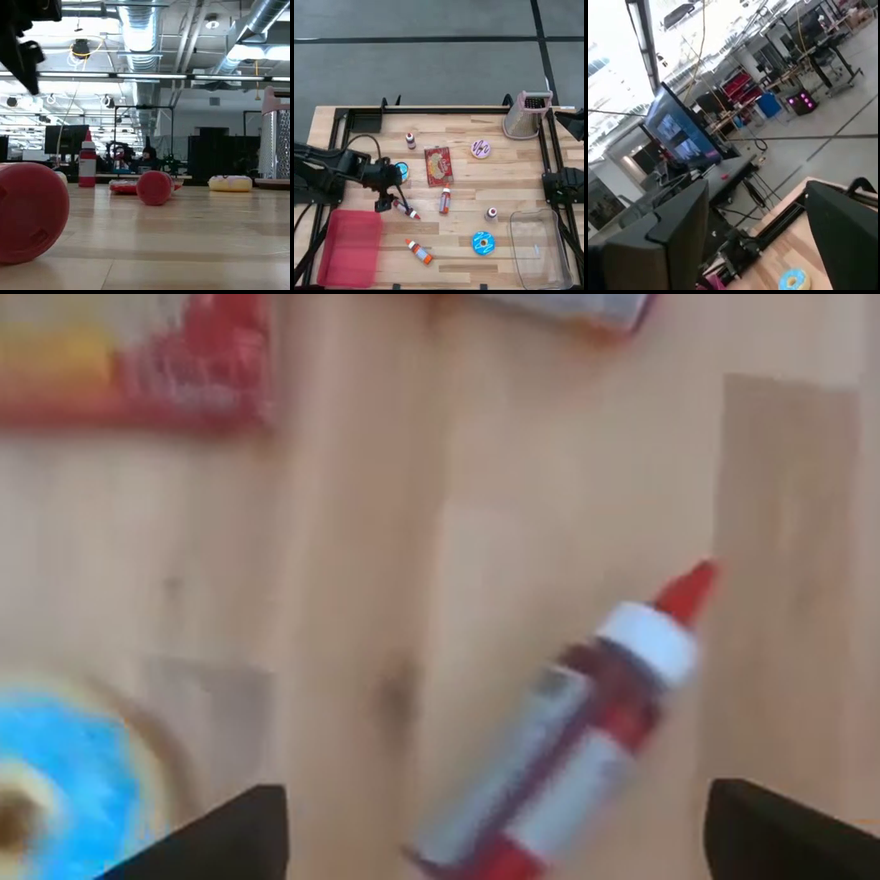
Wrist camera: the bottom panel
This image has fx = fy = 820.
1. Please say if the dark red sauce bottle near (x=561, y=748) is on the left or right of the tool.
right
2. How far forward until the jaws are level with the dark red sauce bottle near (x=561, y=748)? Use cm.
10.1
